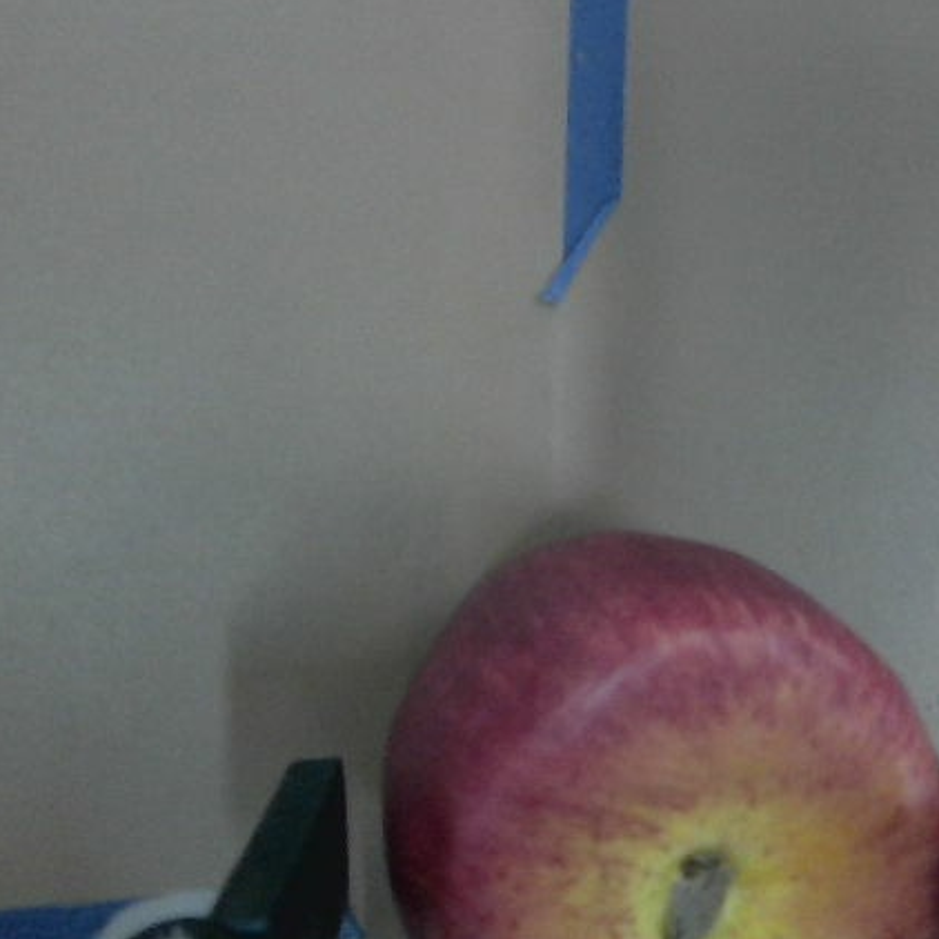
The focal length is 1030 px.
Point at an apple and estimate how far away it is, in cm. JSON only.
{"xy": [648, 748], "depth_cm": 12.1}
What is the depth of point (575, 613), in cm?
13.2
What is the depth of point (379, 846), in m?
0.171
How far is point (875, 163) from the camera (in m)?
0.185
